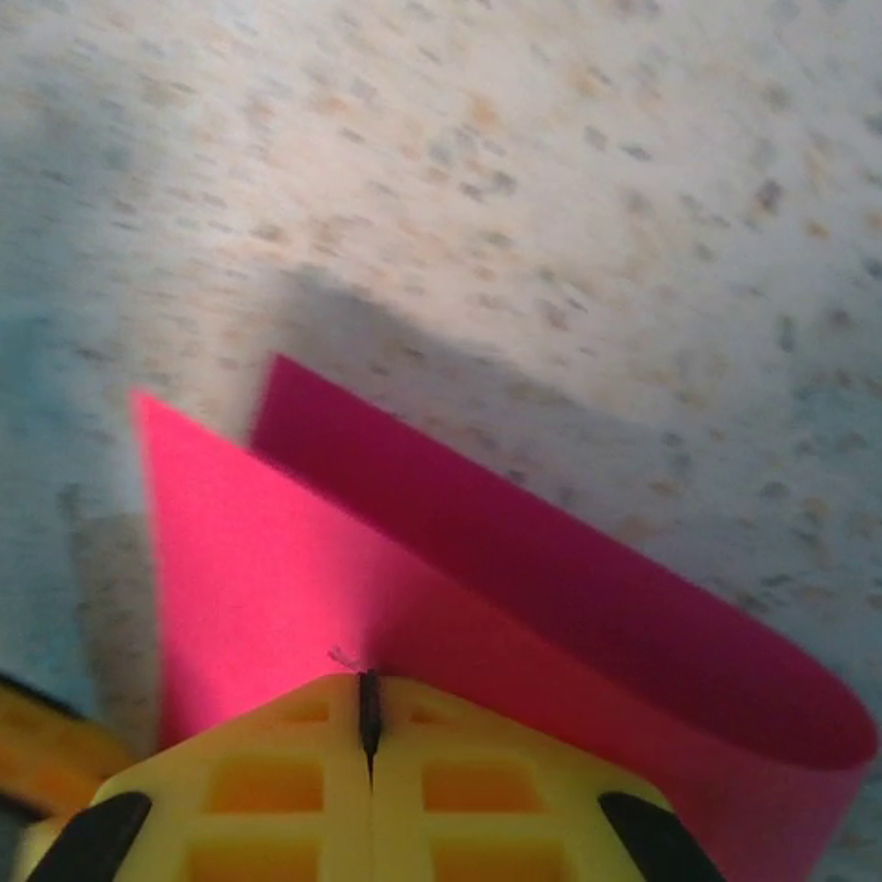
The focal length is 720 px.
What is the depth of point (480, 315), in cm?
9.5
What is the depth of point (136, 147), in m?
0.133
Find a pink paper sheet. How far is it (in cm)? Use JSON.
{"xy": [350, 541], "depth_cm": 9.5}
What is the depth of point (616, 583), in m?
0.085
